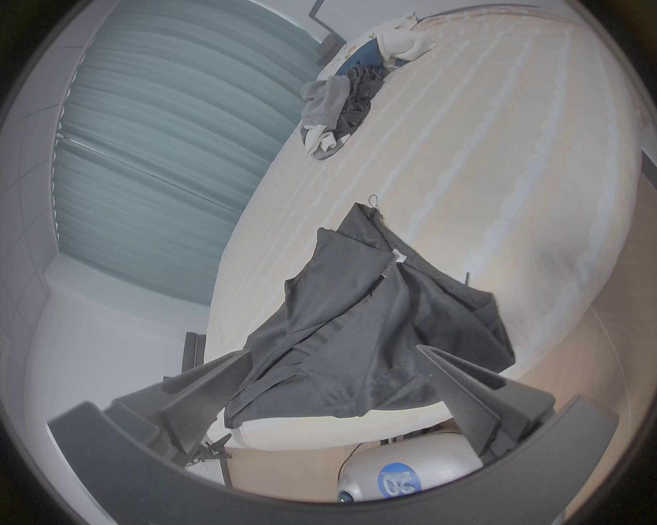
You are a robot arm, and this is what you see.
### Need the closer of pixel (436, 151) and pixel (430, 408) to the camera. Reply in plain English.
The nearer one is pixel (430, 408).

### Range to pixel (277, 319)? Roughly is fine. Reply in plain English.
Looks like 30 centimetres.

### For this image, determine the depth of pixel (316, 213). Roughly is fine. Reply in plain English.
Approximately 35 centimetres.

### Which is closest to the camera between pixel (285, 358) and pixel (251, 304)? Reply in plain English.
Pixel (285, 358) is closest.

